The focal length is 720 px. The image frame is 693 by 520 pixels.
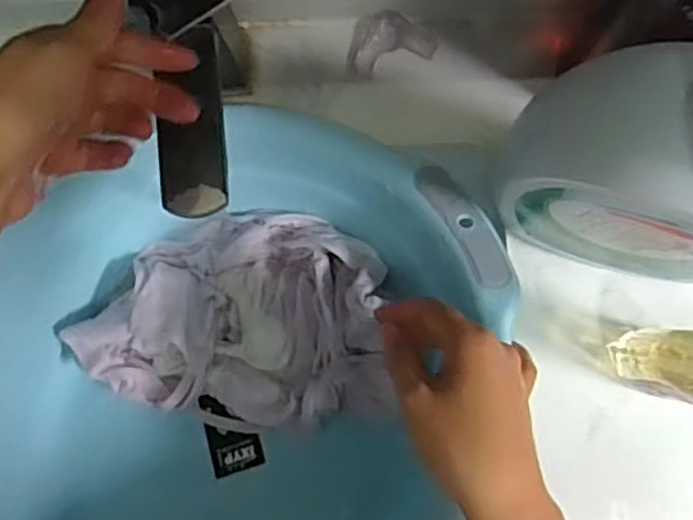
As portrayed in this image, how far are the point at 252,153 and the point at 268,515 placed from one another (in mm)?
277

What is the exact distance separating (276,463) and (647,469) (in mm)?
272

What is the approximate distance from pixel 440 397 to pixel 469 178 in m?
0.23

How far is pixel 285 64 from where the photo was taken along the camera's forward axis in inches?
21.75

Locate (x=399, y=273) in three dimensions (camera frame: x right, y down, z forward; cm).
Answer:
(3.9, 1.0, 54.0)

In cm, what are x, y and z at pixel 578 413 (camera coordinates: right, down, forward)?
(16.7, 11.0, 51.9)

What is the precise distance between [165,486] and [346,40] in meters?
0.36

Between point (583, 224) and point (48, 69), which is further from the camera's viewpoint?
point (583, 224)

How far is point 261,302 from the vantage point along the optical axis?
1.882 ft

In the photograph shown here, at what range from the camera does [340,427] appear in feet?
1.78

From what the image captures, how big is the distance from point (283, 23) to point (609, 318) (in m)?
0.33

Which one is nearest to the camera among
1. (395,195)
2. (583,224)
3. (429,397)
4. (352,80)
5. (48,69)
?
(48,69)

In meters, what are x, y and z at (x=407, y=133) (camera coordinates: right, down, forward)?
(0.047, -0.095, 0.543)

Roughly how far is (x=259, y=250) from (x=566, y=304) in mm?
246

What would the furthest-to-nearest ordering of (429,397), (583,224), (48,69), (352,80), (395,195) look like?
(352,80) > (395,195) > (583,224) > (429,397) > (48,69)

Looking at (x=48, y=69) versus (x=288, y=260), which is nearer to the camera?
(x=48, y=69)

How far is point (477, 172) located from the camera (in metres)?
0.54

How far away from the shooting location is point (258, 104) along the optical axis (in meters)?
0.56

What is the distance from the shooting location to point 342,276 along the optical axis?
0.56 metres

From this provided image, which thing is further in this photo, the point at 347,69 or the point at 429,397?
the point at 347,69

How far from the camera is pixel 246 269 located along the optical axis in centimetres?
58.5

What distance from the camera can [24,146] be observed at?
278 millimetres

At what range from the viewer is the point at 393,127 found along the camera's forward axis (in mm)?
542
